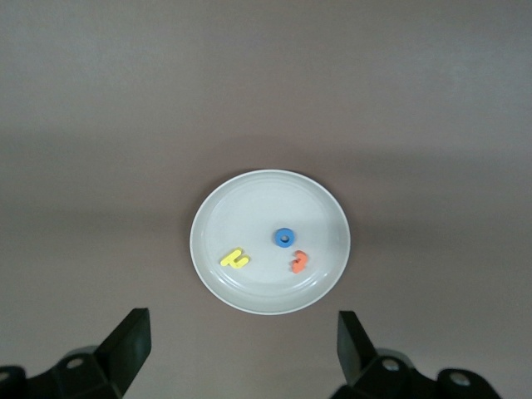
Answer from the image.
On the wrist cam picture, the beige plate at pixel (249,200) is away from where the fingers aim, vertically, by 1.3 inches up.
The approach-axis offset between the TCP and the beige plate at pixel (249,200) is 9.6 inches.
